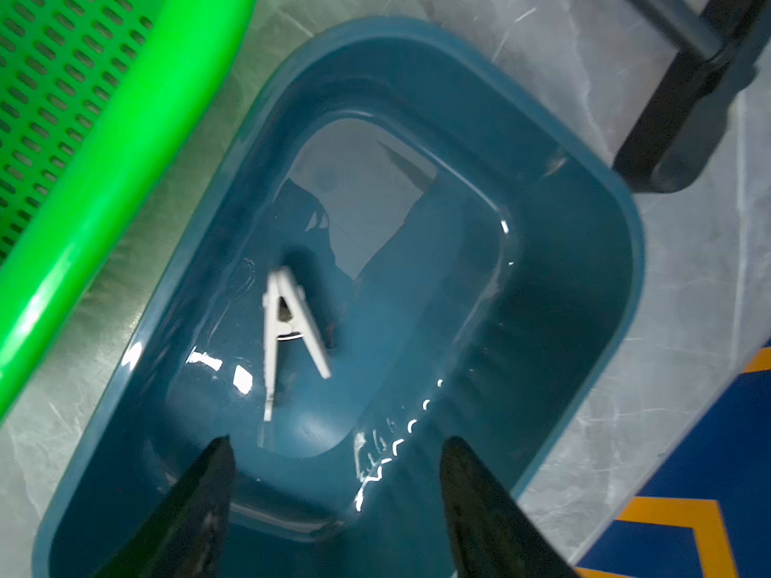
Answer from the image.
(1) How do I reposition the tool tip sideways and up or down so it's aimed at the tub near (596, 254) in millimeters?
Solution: right 109, then up 22
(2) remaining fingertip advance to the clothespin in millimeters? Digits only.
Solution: 80
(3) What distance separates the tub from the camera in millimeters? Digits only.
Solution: 149
